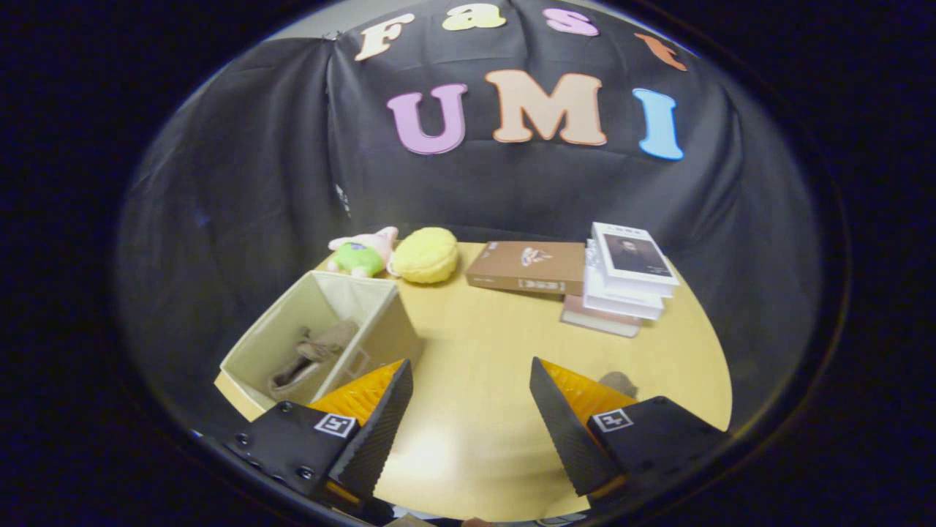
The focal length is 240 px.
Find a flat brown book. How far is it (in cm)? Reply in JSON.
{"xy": [529, 266], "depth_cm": 50.4}
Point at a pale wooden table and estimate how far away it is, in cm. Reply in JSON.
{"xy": [496, 344], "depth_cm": 40.3}
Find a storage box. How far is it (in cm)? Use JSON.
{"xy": [365, 293], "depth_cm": 34.5}
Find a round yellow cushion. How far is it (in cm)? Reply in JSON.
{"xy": [425, 253], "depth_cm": 52.3}
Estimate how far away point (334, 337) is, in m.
0.349
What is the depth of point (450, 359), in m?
0.379
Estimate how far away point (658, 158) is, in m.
0.515
